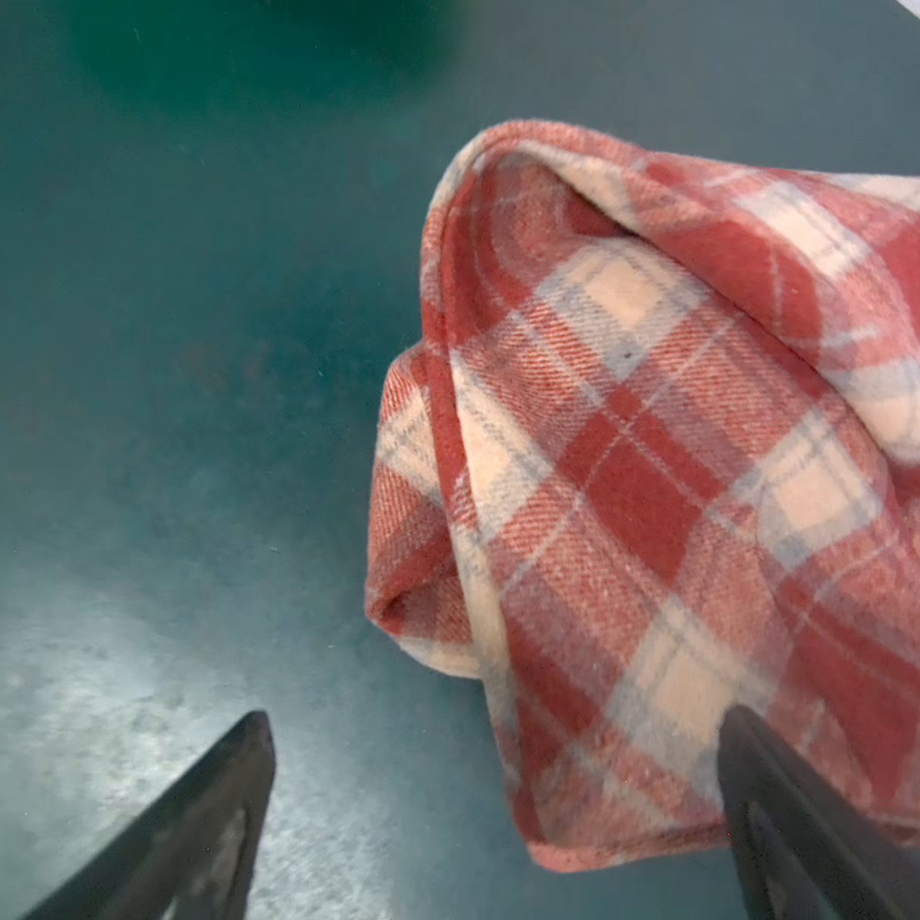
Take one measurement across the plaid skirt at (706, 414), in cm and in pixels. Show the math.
Actual span ~ 18.7 cm
Edge pixels: (670, 853), (727, 164)
Apparent span = sqrt((727 - 670)**2 + (853 - 164)**2) = 691 px
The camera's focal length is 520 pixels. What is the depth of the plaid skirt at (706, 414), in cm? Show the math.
Distance = focal length * actual span / apparent span = 520 * 18.7 / 691 = 14.1 cm
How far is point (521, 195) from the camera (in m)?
0.157
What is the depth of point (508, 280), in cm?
15.9
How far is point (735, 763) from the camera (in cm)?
8.8
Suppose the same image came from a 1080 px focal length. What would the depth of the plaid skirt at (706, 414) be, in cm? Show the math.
Distance = focal length * actual span / apparent span = 1080 * 18.7 / 691 = 29.2 cm
